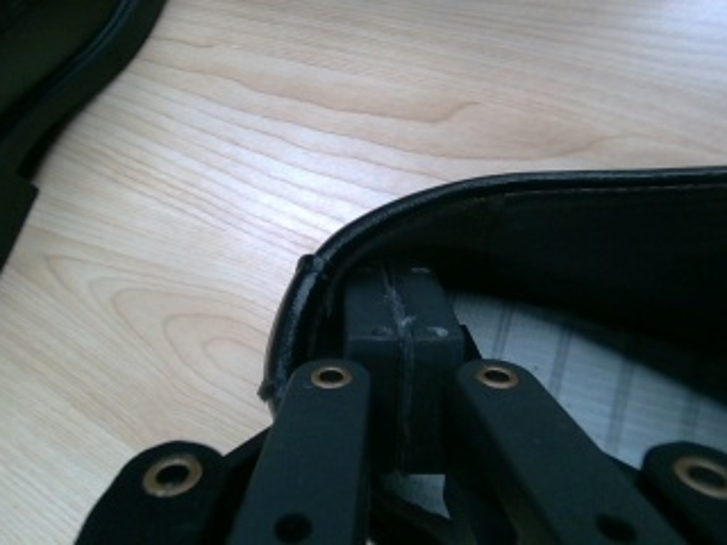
Q1. I'd like the distance from the camera to the spot at pixel [544, 403].
(A) 6.8 cm
(B) 3.7 cm
A1. A

Q2. Tell me how far into the scene the spot at pixel [382, 98] sits, measured from the camera.
(A) 33.6 cm
(B) 20.8 cm
A2. B

Q3. the depth at the spot at pixel [607, 303]?
(A) 7.1 cm
(B) 14.2 cm
(C) 5.0 cm
(D) 10.0 cm
A3. B

Q4. Find the distance between the spot at pixel [64, 350] and the spot at pixel [23, 35].
(A) 7.4 cm
(B) 13.8 cm
A4. B

Q5. Depth to the spot at pixel [23, 35], please.
(A) 20.7 cm
(B) 30.5 cm
A5. A

Q6. Say the depth of the spot at pixel [637, 162].
(A) 10.9 cm
(B) 17.4 cm
A6. B

Q7. In this picture, how far from the camera is the spot at pixel [578, 296]?
(A) 14.5 cm
(B) 21.7 cm
(C) 6.5 cm
(D) 9.7 cm
A7. A

Q8. What's the as-the-crow-flies distance from the spot at pixel [544, 403] to the spot at pixel [637, 162]?
(A) 24.5 cm
(B) 13.9 cm
(C) 4.4 cm
(D) 7.9 cm
A8. B

